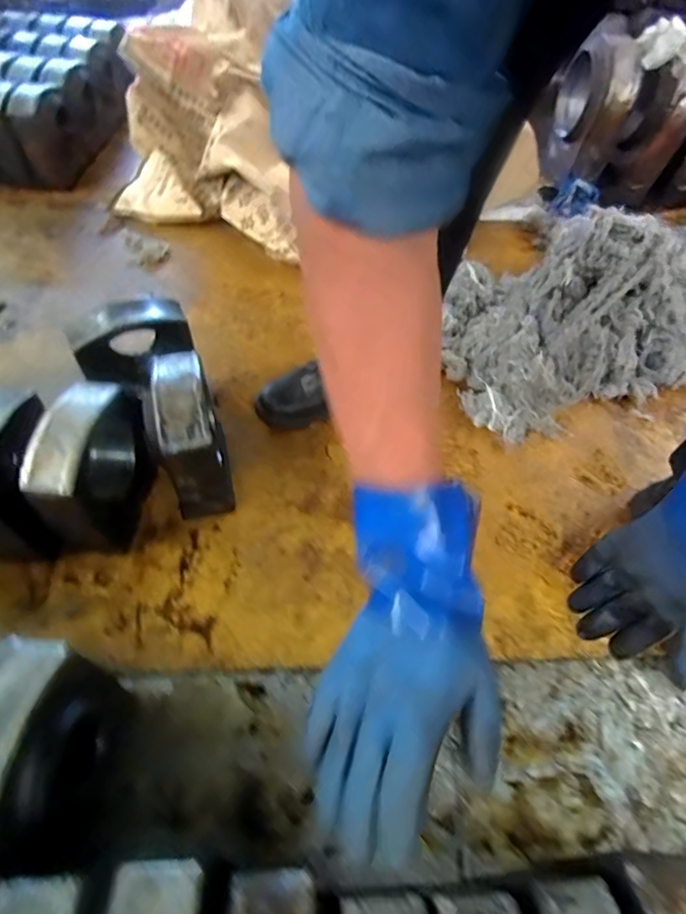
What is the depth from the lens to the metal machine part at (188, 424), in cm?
66.4
